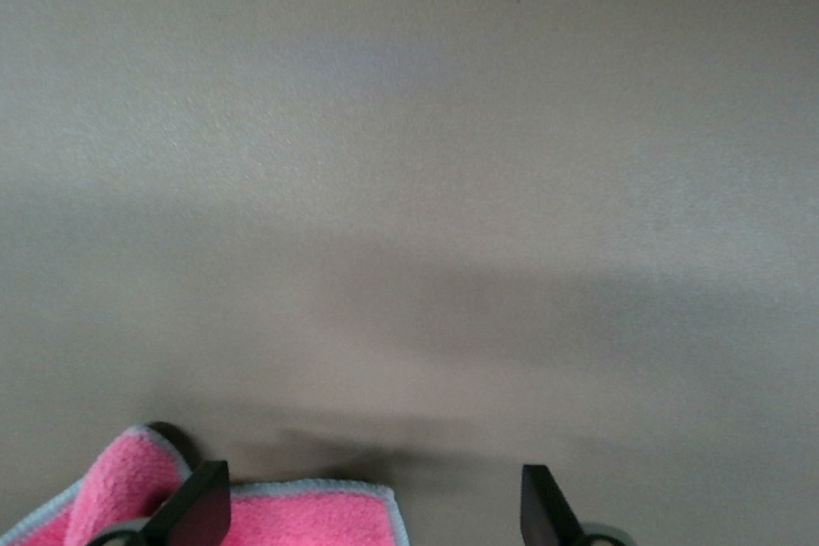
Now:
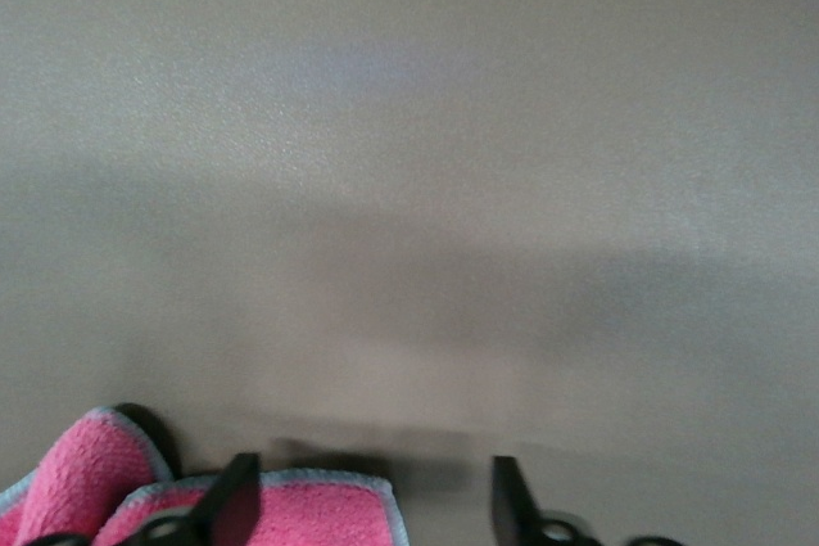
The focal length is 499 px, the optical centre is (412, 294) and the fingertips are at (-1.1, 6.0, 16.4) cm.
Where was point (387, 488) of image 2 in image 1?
[390, 494]
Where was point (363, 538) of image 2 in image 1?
[369, 541]
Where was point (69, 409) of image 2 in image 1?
[110, 427]
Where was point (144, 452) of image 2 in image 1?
[175, 465]
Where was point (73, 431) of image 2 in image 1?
[114, 446]
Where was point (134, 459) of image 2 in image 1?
[167, 471]
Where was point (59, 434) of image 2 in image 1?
[102, 449]
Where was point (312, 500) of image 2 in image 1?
[323, 507]
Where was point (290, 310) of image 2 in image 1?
[301, 331]
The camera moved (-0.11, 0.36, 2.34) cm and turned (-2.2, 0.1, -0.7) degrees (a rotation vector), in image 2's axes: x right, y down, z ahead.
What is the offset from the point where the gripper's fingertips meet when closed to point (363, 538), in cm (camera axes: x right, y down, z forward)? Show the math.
Same point in image 1: (369, 541)
Lens distortion: small
With the camera's turn undone = (369, 541) rotated by (2.2, -0.1, 0.7) degrees = (366, 517)
Disparity in y = 517 - 538 = -21 px
Pixels from centre = 517 - 294 = 223 px
Depth = (focal length * move down - pixels from centre * move ahead) / disparity = (499 * 0.36 - 223 * 2.34) / (-21) = (179.64 - 521.82) / (-21) = -342.18 / (-21) = 16.3 cm
Right of the camera = (x - centre x) * depth / focal length = (363 - 412) * 16.3 / 499 = -1.6 cm
Down from the camera = (y - centre y) * depth / focal length = (538 - 294) * 16.3 / 499 = 8.0 cm
Offset = (right, down, depth) - fingertips = (-1.6, 8.0, 16.3) - (-1.1, 6.0, 16.4) = (-0.5, 2.0, -0.1) cm
If I closed now, would that point be between the fingertips? no
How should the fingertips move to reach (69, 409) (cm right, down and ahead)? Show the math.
Same point in image 1: (110, 427)
Lens distortion: small
With the camera's turn undone = (110, 427) rotated by (2.2, -0.1, 0.7) degrees = (110, 403)
Disparity in x = 110 - 69 = 41 px
Pixels from centre = 110 - 412 = -302 px
Depth = (focal length * move right - pixels from centre * move ahead) / disparity = (499 * (-0.11) - (-302) * 2.34) / 41 = (-54.89 - (-706.68)) / 41 = 651.79 / 41 = 15.9 cm
Right of the camera: about -11.1 cm
Down from the camera: about 3.7 cm
Offset = (right, down, depth) - fingertips = (-11.1, 3.7, 15.9) - (-1.1, 6.0, 16.4) = (-10.0, -2.3, -0.5) cm
If I closed now, would that point be between the fingertips? no
